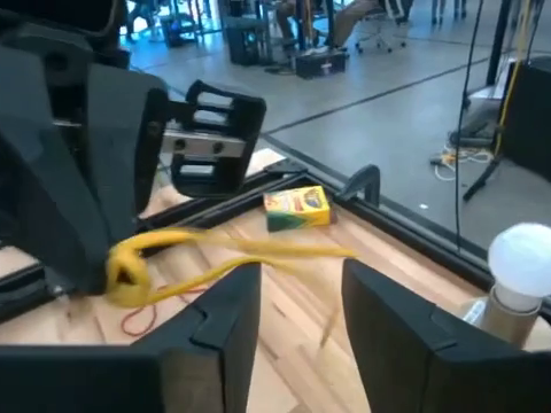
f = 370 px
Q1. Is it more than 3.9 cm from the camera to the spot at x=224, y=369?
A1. yes

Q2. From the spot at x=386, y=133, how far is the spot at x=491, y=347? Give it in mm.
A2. ~2962 mm

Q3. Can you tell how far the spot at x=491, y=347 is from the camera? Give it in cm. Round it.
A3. ~6 cm

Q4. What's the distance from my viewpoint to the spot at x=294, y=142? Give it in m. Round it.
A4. ~2.90 m

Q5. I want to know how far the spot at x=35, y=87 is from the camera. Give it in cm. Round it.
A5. ~11 cm

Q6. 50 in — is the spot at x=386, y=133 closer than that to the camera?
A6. no

